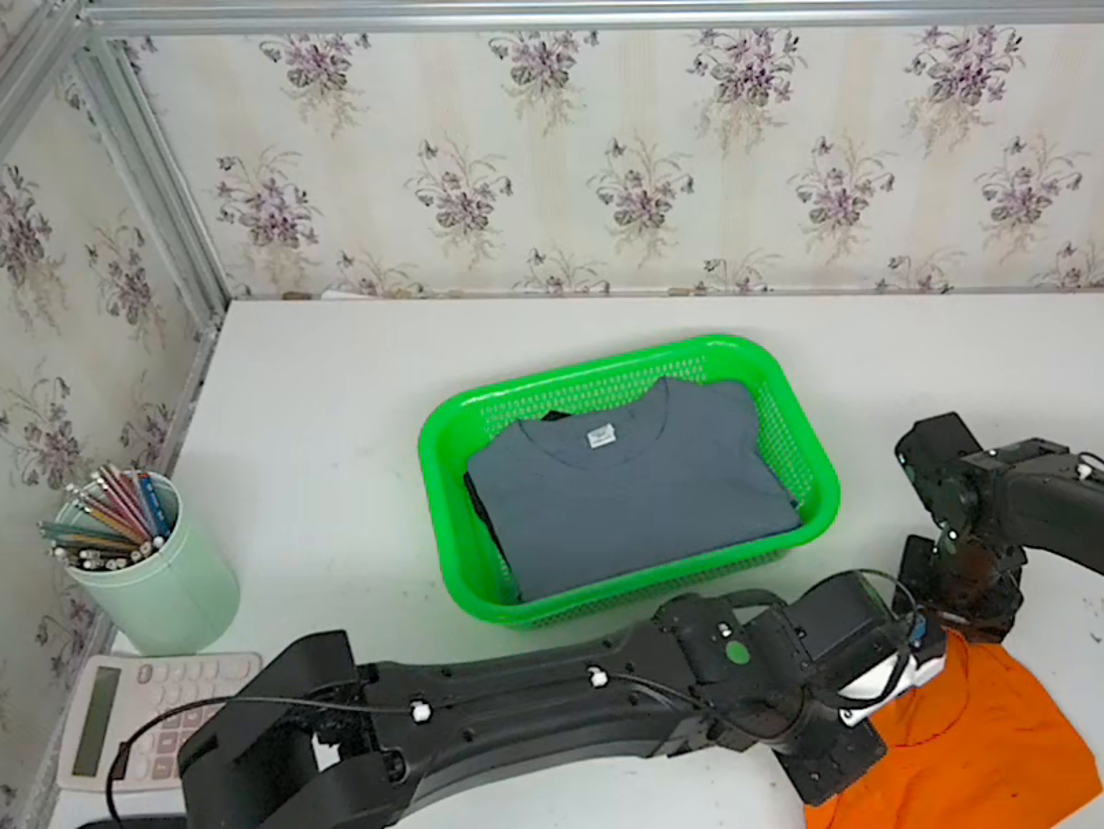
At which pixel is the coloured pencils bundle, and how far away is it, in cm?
(121, 518), 88.3 cm
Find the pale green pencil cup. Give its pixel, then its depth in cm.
(129, 538), 89.2 cm
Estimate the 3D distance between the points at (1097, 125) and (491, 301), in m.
0.732
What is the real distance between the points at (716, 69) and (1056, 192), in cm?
43.8
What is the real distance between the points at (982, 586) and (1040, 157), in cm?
55.6
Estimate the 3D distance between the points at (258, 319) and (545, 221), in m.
0.383
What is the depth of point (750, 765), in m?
0.873
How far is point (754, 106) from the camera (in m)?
1.091
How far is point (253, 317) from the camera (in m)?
1.246
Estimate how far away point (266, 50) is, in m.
1.032
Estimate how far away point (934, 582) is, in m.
0.857
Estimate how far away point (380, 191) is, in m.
1.164
